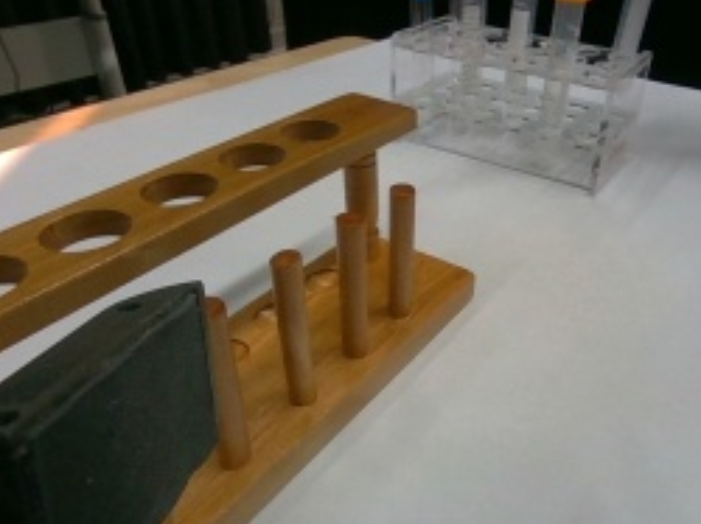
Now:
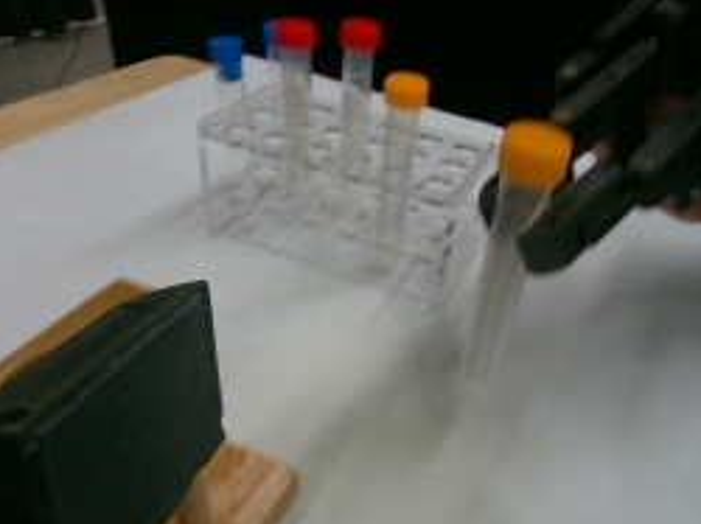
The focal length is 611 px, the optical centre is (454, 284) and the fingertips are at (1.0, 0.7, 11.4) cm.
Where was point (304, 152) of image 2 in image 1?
[479, 57]
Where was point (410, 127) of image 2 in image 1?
[575, 18]
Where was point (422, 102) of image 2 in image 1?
out of view
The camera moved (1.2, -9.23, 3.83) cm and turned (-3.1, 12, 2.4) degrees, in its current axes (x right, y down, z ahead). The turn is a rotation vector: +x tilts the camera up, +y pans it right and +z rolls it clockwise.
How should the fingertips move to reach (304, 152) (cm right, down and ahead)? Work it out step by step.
Match in image 1: (479, 57)
Lens distortion: small
Corrected for the turn = (479, 57) rotated by (3.1, -12, -2.4) degrees = (338, 16)
Shift in y = 16 - 152 = -136 px
Pixels from centre = 16 - 284 = -268 px
Depth = (focal length × move down - pixels from centre × move ahead) / shift = (611 × (-9.23) - (-268) × 3.83) / (-136) = (-5639.53 - (-1026.44)) / (-136) = -4613.09 / (-136) = 33.9 cm
Right of the camera = (x - centre x) × depth / focal length = (304 - 454) × 33.9 / 611 = -8.3 cm
Down from the camera = (y - centre y) × depth / focal length = (152 - 284) × 33.9 / 611 = -7.3 cm
Offset = (right, down, depth) - fingertips = (-8.3, -7.3, 33.9) - (1.0, 0.7, 11.4) = (-9.3, -8.0, 22.5) cm
Would closing now pinch that exact spot? no
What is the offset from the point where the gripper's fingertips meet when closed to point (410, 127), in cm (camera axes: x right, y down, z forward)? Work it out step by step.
Match in image 1: (575, 18)
Lens distortion: small
Corrected for the turn = (575, 18) rotated by (3.1, -12, -2.4) degrees = (435, -20)
Shift in y = -20 - 127 = -147 px
Pixels from centre = -20 - 284 = -304 px
Depth = (focal length × move down - pixels from centre × move ahead) / shift = (611 × (-9.23) - (-304) × 3.83) / (-147) = (-5639.53 - (-1164.32)) / (-147) = -4475.21 / (-147) = 30.4 cm
Right of the camera = (x - centre x) × depth / focal length = (410 - 454) × 30.4 / 611 = -2.2 cm
Down from the camera = (y - centre y) × depth / focal length = (127 - 284) × 30.4 / 611 = -7.8 cm
Offset = (right, down, depth) - fingertips = (-2.2, -7.8, 30.4) - (1.0, 0.7, 11.4) = (-3.2, -8.5, 19.0) cm
Would closing now pinch that exact spot? no
